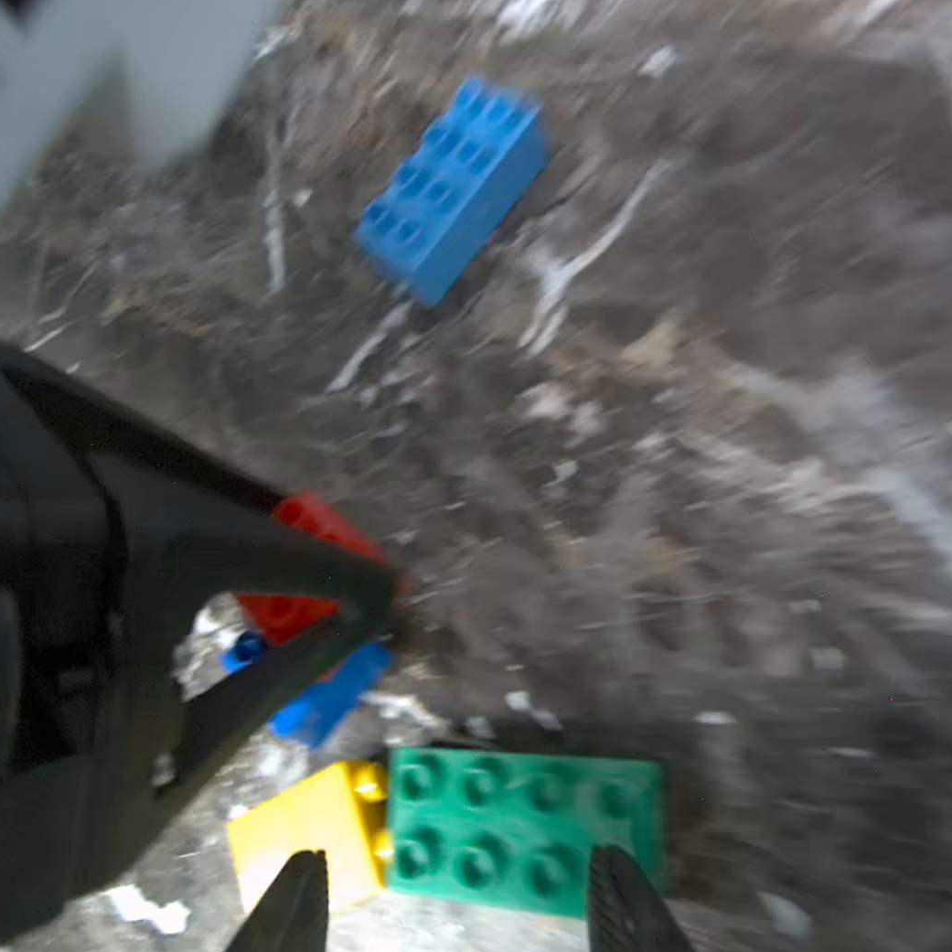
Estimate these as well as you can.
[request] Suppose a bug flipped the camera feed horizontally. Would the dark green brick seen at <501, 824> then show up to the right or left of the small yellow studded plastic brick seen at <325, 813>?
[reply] Left.
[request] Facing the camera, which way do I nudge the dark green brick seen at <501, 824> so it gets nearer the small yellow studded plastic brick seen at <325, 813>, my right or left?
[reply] Right.
